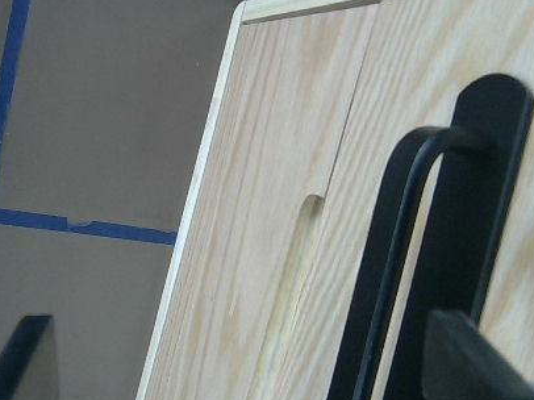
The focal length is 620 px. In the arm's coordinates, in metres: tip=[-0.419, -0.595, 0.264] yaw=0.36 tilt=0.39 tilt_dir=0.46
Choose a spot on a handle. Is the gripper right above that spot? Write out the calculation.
Handle: pixel (474, 200)
Going straight down, the gripper lands at: (69, 184)
Offset right in the image ≈ 0.083 m
Offset up in the image ≈ 0.028 m, after correcting for the viewing angle (in raw pixels, the point is below the landing spot)
Image right, in the arm's axes = (cos(yaw), sin(yaw)) = (cos(0.36), sin(0.36)) = (0.936, 0.352)
Image up, in the arm's axes = (-sin(yaw), cos(yaw)) = (-0.352, 0.936)
Move = offset right · image right + offset up · image up = 0.083 · (0.936, 0.352) + 0.028 · (-0.352, 0.936) = (0.068, 0.055) m
New position = tip + move = (-0.419, -0.595) + (0.068, 0.055) = (-0.351, -0.540) m
Length of the move = √(0.068² + 0.055²) = 0.087 m
Lined up (within 0.02 m)? 0.087 ≥ 0.02, so no
